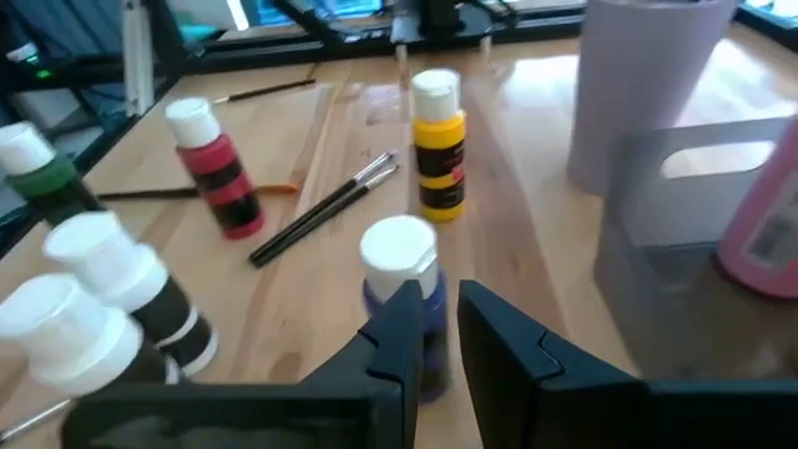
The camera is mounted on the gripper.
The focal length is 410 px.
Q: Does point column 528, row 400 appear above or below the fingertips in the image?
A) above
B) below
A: B
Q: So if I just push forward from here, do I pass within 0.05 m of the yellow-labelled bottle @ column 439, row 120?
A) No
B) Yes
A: B
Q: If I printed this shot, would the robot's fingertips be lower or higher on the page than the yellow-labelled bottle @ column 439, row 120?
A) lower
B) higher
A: A
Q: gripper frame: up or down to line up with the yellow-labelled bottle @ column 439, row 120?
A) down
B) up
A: B
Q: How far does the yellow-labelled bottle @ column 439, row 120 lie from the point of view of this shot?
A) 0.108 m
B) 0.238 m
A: B
